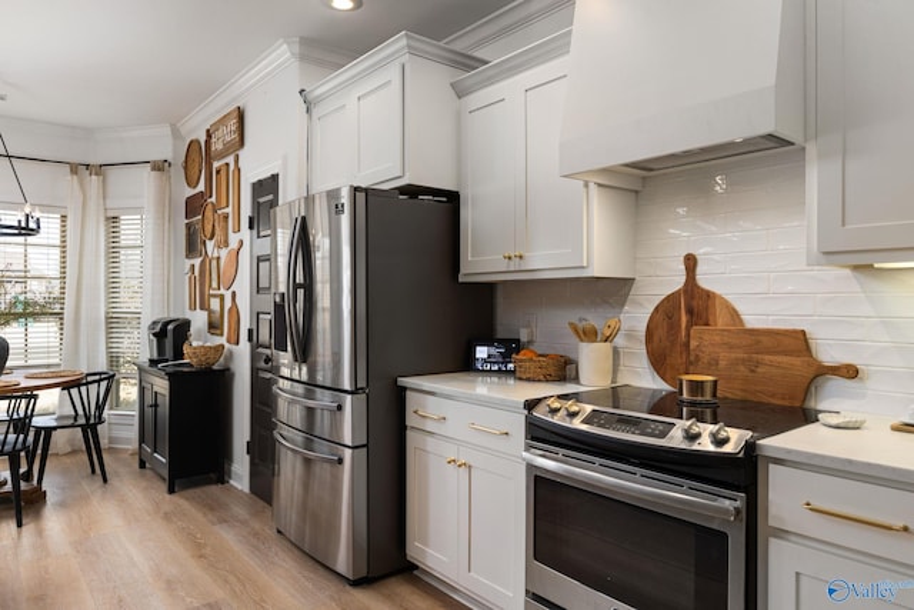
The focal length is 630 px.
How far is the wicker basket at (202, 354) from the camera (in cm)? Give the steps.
Edge pixels: (183, 355), (223, 355)
Physical size ≈ 27.6 cm
Size in pixels = 223 - 183 = 40 px
Distance = focal length × physical size / size in pixels = 630 × 27.6 / 40 = 434.7 cm
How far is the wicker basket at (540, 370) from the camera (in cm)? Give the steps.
Edge pixels: (514, 368), (566, 368)
Physical size ≈ 22.9 cm
Size in pixels = 566 - 514 = 52 px
Distance = focal length × physical size / size in pixels = 630 × 22.9 / 52 = 277.4 cm
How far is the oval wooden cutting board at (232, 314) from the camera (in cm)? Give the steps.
Edge pixels: (234, 290), (232, 345)
Physical size ≈ 38.2 cm
Size in pixels = √((234 - 232)² + (345 - 290)²) = 55 px
Distance = focal length × physical size / size in pixels = 630 × 38.2 / 55 = 437.6 cm
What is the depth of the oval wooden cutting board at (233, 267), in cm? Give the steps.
Edge pixels: (237, 240), (228, 290)
Physical size ≈ 35.9 cm
Size in pixels = √((237 - 228)² + (290 - 240)²) = 51 px
Distance = focal length × physical size / size in pixels = 630 × 35.9 / 51 = 443.5 cm
